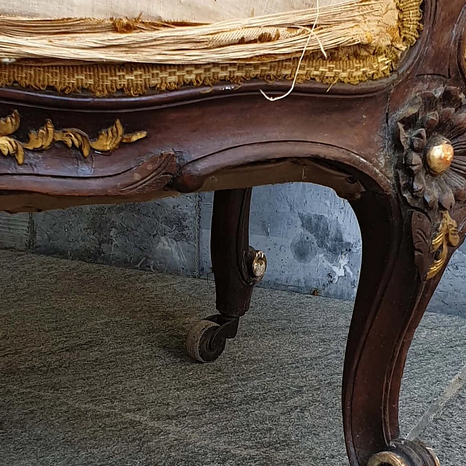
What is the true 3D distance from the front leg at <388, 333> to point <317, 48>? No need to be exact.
I get 221 millimeters.
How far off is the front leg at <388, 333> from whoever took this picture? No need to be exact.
Approximately 1025 millimeters.
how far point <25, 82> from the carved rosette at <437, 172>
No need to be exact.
About 274 millimeters, straight-line.
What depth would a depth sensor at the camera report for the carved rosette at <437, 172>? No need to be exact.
About 983 millimeters.
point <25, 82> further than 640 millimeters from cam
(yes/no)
Yes
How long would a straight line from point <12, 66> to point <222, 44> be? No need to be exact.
Roughly 121 millimeters.
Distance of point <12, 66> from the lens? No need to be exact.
Approximately 890 millimeters.
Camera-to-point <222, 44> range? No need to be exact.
I'd estimate 898 millimeters.
